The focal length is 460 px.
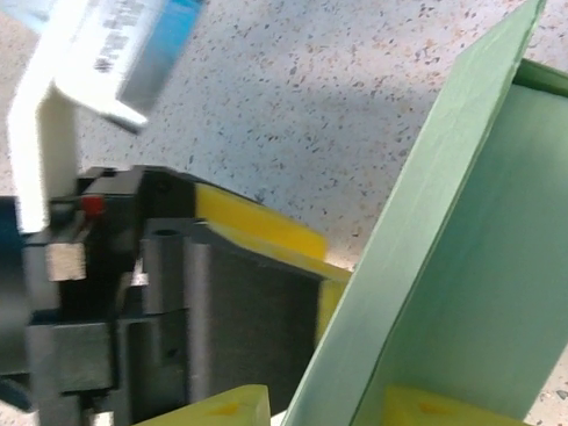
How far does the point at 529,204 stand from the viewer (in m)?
0.08

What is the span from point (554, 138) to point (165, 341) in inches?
3.97

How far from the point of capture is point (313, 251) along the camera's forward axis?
0.664ft

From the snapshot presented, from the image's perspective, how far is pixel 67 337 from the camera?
0.11 meters

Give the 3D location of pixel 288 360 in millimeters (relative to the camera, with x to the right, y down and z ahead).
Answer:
(1, 40, 122)

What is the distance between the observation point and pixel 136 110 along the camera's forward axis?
0.13m

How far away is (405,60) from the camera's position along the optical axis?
0.22 meters

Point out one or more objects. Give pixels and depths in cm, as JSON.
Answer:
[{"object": "box", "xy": [552, 223], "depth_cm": 8.4}]

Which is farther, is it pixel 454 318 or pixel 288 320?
pixel 288 320

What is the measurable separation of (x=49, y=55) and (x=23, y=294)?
0.06 m

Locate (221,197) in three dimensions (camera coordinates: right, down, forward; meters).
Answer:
(-0.025, -0.006, 0.186)

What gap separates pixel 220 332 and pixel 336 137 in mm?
143

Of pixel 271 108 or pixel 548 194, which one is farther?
pixel 271 108

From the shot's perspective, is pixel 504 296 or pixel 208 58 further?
pixel 208 58

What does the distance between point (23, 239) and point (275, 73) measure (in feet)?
0.56

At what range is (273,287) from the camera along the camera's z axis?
0.12 meters

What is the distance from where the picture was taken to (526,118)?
8.3 centimetres

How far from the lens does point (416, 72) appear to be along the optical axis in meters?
0.21
